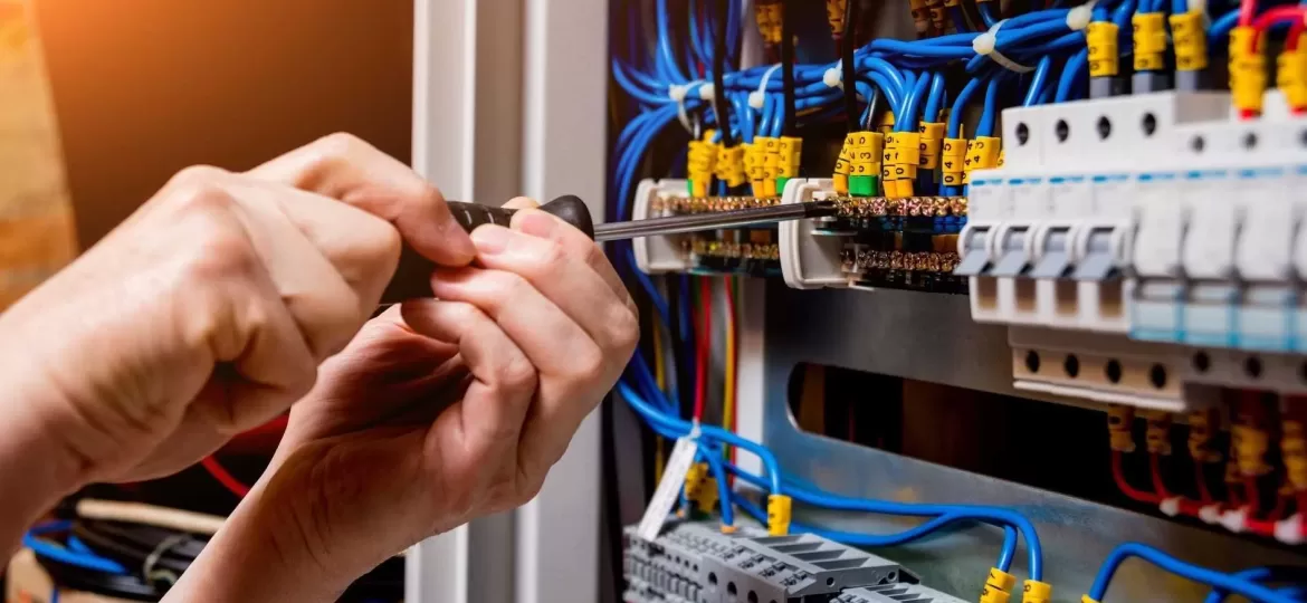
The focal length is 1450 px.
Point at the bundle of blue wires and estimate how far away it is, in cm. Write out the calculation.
Location: (829, 500)
Edge pixels: (617, 386), (1040, 563)
Apparent size = √((1040 - 617)² + (563 - 386)²) = 459 px
Actual size ≈ 20.1 cm
Distance from the camera = focal length × actual size / apparent size = 1450 × 20.1 / 459 = 63.5 cm
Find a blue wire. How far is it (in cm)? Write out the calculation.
Location: (919, 511)
Edge pixels: (728, 468), (1039, 546)
Apparent size = √((1039 - 728)² + (546 - 468)²) = 321 px
Actual size ≈ 13.1 cm
Distance from the camera = focal length × actual size / apparent size = 1450 × 13.1 / 321 = 59.2 cm
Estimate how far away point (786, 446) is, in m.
0.675
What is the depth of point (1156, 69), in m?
0.484
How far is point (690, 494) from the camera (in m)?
0.691
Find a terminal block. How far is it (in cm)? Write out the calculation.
Location: (871, 241)
Edge pixels: (781, 238), (957, 245)
Apparent size = √((957 - 781)² + (245 - 238)²) = 176 px
Actual size ≈ 7.0 cm
Distance from the camera = focal length × actual size / apparent size = 1450 × 7.0 / 176 = 57.7 cm
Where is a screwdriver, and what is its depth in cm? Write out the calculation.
Location: (582, 218)
Edge pixels: (401, 257), (832, 202)
Apparent size = √((832 - 401)² + (257 - 202)²) = 434 px
Actual size ≈ 16.6 cm
Distance from the camera = focal length × actual size / apparent size = 1450 × 16.6 / 434 = 55.5 cm
